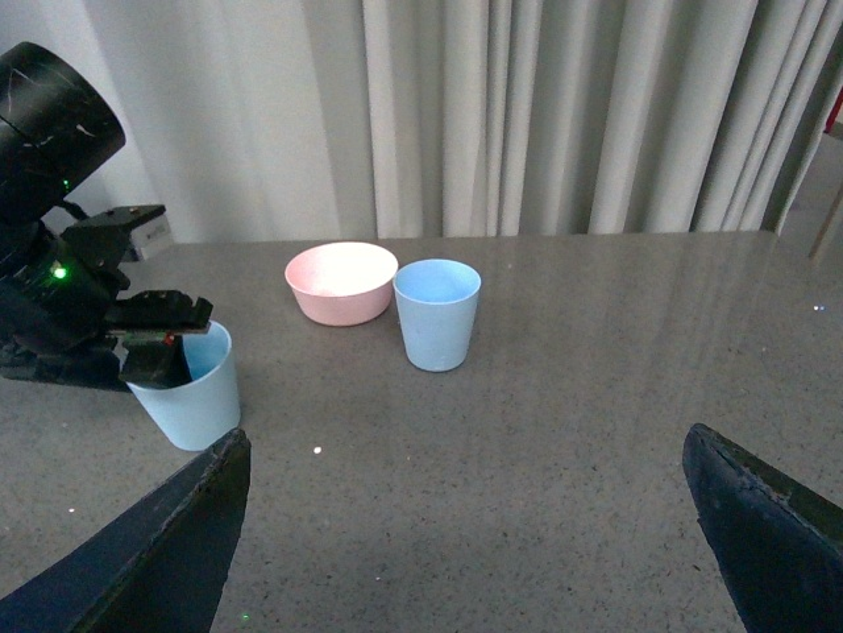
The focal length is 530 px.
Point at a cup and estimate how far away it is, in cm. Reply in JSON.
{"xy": [437, 290], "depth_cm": 50.0}
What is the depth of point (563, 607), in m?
0.304
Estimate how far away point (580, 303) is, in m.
0.584
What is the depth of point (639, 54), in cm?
60.7
